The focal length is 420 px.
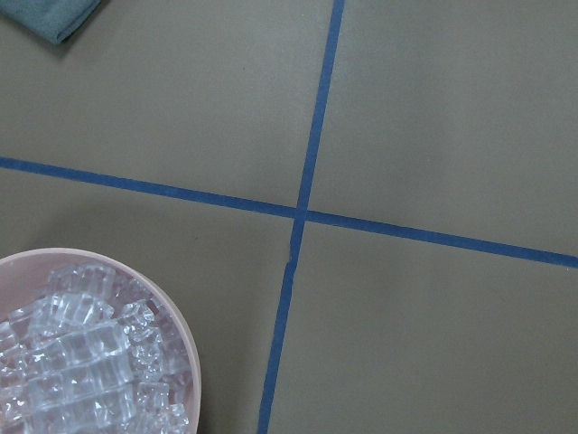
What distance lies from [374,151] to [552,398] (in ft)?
0.872

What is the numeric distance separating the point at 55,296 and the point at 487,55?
426 millimetres

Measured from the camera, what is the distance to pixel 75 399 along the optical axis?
31.3cm

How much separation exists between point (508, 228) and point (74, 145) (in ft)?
1.331

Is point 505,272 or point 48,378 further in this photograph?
point 505,272

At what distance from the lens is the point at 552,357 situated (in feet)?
1.195

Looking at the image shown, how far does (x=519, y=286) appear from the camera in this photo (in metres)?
0.370

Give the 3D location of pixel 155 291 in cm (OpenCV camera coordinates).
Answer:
(-9.1, 5.2, 28.4)

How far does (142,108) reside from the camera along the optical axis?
0.393m

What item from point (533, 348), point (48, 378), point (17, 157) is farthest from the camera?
point (17, 157)

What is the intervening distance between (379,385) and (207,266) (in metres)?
0.185

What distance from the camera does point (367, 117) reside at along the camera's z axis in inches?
15.22

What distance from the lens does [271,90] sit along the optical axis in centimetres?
39.1

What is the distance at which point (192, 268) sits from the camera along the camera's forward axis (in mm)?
378

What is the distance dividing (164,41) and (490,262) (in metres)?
0.365

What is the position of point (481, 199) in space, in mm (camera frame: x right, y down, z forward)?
(173, -15, 378)

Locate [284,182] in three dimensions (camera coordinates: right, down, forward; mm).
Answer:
(-5, -31, 383)

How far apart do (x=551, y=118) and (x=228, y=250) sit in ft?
1.048

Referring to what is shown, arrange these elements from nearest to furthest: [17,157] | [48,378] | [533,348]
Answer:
[48,378]
[533,348]
[17,157]

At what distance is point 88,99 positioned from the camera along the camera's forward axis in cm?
39.5

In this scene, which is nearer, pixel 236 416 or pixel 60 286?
pixel 60 286

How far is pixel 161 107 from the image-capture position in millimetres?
392

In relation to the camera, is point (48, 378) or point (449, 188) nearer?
point (48, 378)
